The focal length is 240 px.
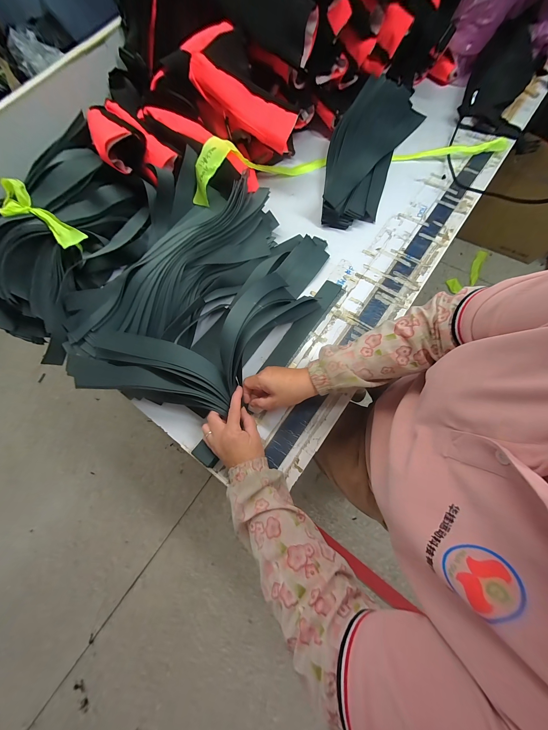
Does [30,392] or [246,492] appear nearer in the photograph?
[246,492]

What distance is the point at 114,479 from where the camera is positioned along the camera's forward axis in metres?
1.127

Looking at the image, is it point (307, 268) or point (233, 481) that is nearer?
point (233, 481)

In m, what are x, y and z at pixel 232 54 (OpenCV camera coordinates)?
(-0.087, -0.653, 0.497)

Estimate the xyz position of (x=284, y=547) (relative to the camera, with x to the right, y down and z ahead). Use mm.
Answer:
(13, 229, 300)

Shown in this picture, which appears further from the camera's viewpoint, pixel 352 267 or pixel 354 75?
pixel 354 75

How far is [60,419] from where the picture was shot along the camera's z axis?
3.992ft

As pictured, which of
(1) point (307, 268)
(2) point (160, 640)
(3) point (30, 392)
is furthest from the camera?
(3) point (30, 392)

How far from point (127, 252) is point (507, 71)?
1040 mm

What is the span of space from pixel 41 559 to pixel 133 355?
1297 millimetres

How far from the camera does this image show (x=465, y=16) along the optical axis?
554 millimetres

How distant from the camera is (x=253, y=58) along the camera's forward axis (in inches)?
20.16

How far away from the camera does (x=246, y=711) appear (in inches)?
34.34

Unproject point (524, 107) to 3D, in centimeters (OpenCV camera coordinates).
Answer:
(66.5, -68.5, 63.0)

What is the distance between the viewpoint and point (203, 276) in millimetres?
487

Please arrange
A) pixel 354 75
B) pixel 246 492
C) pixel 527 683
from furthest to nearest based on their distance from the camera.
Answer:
pixel 354 75
pixel 246 492
pixel 527 683

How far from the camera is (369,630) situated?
227 mm

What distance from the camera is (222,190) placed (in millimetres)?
543

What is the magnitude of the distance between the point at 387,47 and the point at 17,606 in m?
2.247

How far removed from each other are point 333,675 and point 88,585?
132.3 cm

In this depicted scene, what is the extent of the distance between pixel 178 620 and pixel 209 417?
3.653 feet

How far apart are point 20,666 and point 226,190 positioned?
1.836 metres

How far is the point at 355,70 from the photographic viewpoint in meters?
0.584
